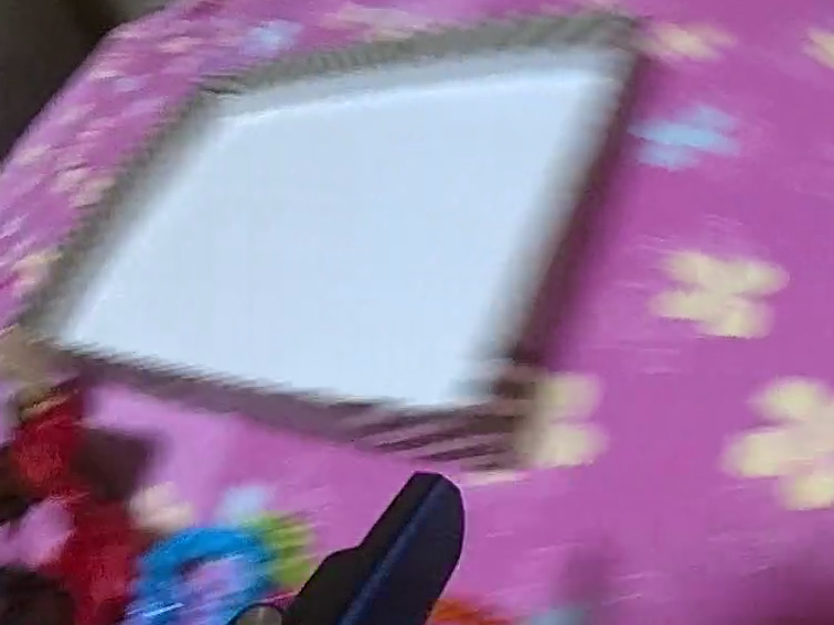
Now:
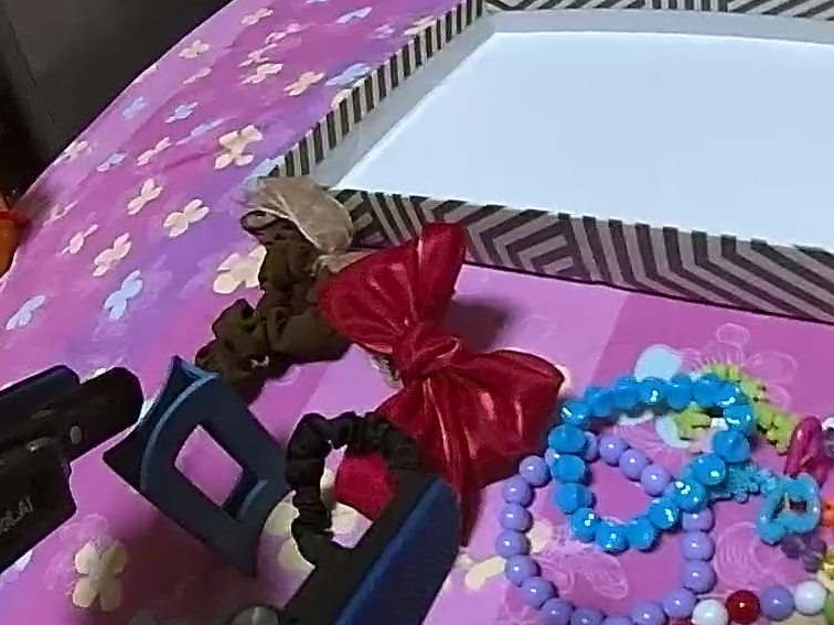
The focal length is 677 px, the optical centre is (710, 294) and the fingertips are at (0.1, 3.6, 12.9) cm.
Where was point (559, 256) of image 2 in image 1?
[177, 393]
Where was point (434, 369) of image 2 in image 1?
[83, 518]
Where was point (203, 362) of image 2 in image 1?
out of view
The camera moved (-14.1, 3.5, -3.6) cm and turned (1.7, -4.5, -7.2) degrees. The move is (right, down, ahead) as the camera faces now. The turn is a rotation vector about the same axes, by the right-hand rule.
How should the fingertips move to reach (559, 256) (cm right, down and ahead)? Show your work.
In image 1: (177, 393)
Lens distortion: too large to triangulate
Depth ≈ 25.6 cm
Right of the camera = (x − centre x) × depth / focal length = (559 − 710) × 25.6 / 677 = -5.7 cm
Down from the camera = (y − centre y) × depth / focal length = (256 − 294) × 25.6 / 677 = -1.4 cm
From the fingertips = (right, down, depth) − fingertips = (-5.7, -1.4, 25.6) − (0.1, 3.6, 12.9) = (-5.8, -5.0, 12.7) cm
Between the fingers? no
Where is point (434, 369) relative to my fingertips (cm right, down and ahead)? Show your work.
In image 1: (83, 518)
Lens distortion: too large to triangulate
Depth ≈ 20.7 cm
Right of the camera ≈ -9.0 cm
Down from the camera ≈ 2.4 cm
From the fingertips = (right, down, depth) − fingertips = (-9.0, 2.4, 20.7) − (0.1, 3.6, 12.9) = (-9.1, -1.2, 7.8) cm
Between the fingers? no
